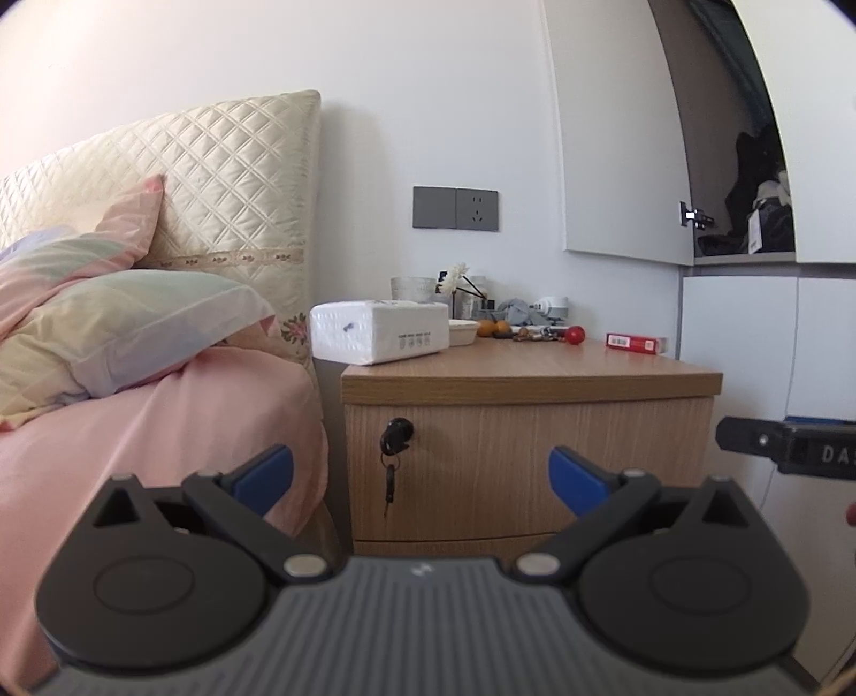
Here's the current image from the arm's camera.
Question: Which should a helper touch first if told to work through the objects from right to left in this photo, the white tissue pack near (367, 332) or the red pack near (622, 341)?
Answer: the red pack

Question: If a crop box centered on the white tissue pack near (367, 332) were slid until it was centered on the red pack near (622, 341), would it slide left or right?
Answer: right

